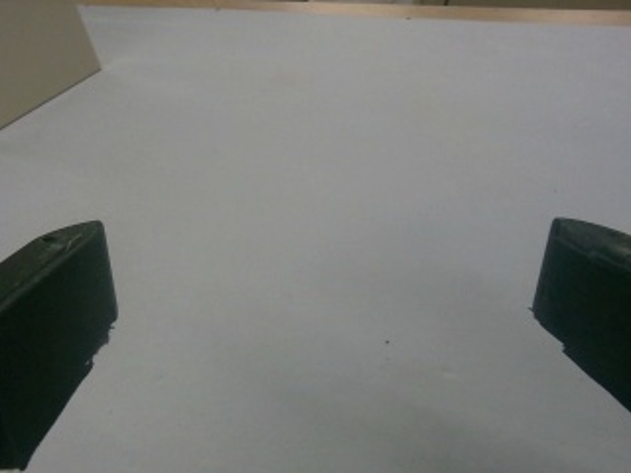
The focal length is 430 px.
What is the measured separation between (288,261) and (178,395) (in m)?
0.067

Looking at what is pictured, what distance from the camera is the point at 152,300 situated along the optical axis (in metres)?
0.166

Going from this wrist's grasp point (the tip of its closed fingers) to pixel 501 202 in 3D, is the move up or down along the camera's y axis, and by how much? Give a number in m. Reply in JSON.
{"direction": "up", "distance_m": 0.024}

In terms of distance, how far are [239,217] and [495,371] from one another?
12.2 cm

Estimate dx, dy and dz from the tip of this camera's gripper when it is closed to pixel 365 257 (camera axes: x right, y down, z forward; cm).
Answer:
(1.7, 0.0, 6.3)

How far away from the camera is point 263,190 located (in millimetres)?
213

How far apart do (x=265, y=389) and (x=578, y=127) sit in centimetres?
21.3

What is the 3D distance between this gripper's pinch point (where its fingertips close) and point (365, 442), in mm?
53

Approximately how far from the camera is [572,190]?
0.196 meters

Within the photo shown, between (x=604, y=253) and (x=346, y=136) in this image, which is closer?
(x=604, y=253)

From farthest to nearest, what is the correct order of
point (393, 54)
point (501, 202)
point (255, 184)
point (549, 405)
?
1. point (393, 54)
2. point (255, 184)
3. point (501, 202)
4. point (549, 405)

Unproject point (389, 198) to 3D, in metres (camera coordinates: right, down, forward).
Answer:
(0.034, -0.018, 0.201)

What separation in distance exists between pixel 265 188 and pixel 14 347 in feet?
0.528

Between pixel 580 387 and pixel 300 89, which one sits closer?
pixel 580 387

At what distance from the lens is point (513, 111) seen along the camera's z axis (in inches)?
9.89

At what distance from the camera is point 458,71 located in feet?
0.967

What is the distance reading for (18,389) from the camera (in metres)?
0.058

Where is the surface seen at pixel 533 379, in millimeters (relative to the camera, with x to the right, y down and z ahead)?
(66, 44, 134)

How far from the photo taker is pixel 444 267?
0.552 ft

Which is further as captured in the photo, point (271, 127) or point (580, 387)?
point (271, 127)

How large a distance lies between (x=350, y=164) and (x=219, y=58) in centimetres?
19.1

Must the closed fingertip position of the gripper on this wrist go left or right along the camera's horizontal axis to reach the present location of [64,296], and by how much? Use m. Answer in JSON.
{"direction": "left", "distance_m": 0.044}

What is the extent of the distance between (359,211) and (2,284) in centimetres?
15.1

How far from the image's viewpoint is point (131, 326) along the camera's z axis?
15.7cm

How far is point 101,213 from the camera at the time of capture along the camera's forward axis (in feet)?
0.682

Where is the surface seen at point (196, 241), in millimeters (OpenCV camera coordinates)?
(-53, 2, 189)

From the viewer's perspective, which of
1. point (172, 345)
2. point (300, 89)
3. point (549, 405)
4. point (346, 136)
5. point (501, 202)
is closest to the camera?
point (549, 405)
